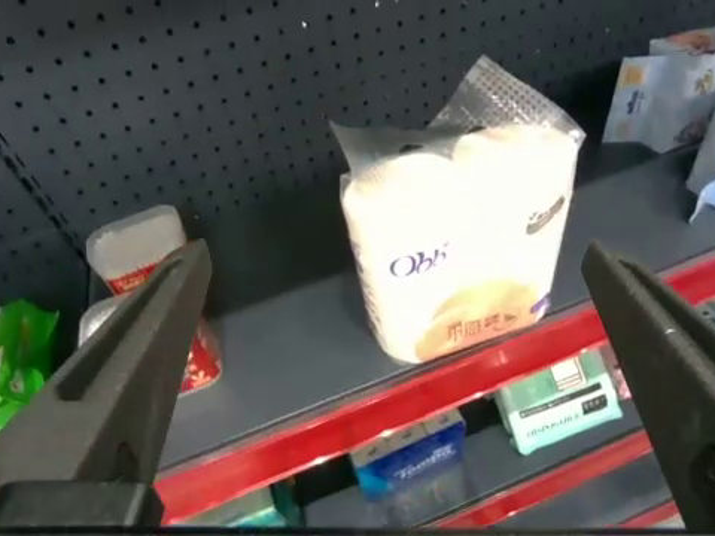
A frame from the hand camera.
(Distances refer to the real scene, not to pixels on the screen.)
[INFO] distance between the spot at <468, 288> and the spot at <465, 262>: 2.7 centimeters
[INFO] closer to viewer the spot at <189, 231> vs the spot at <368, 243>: the spot at <368, 243>
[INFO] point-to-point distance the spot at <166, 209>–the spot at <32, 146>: 14.9 centimeters
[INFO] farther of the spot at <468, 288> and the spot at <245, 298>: the spot at <245, 298>
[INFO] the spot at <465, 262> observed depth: 33.5 centimeters
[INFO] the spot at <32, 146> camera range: 48.3 centimeters
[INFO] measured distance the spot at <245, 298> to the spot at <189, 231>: 14.8 centimeters
